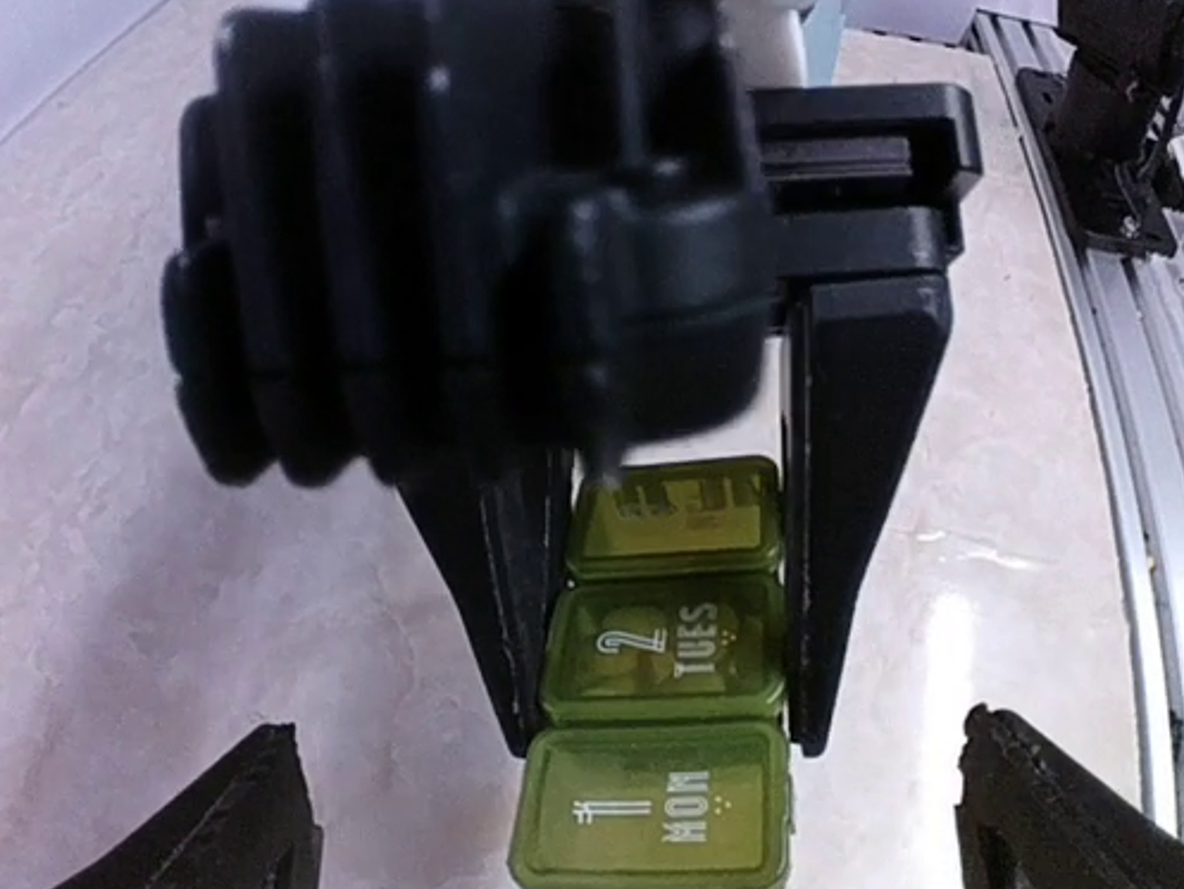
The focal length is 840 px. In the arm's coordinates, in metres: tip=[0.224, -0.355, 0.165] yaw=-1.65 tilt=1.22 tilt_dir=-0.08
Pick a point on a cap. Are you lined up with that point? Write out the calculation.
Cap: at (699, 518)
Going straight down, the gripper lands at: (632, 808)
Offset right in the picture ~ 0.012 m
Offset up in the picture ~ 0.052 m
Picture right, in the arm's axes = (cos(yaw), sin(yaw)) = (cos(-1.65), sin(-1.65)) = (-0.079, -0.997)
Picture up, in the arm's axes = (-sin(yaw), cos(yaw)) = (0.997, -0.079)
Move = offset right * picture right + offset up * picture up = 0.012 * (-0.079, -0.997) + 0.052 * (0.997, -0.079) = (0.051, -0.016) m
New position = tip + move = (0.224, -0.355) + (0.051, -0.016) = (0.275, -0.371) m
Length of the move = sqrt(0.051**2 + (-0.016)**2) = 0.053 m
Lined up (within 0.02 m)? 0.053 >= 0.02, so no
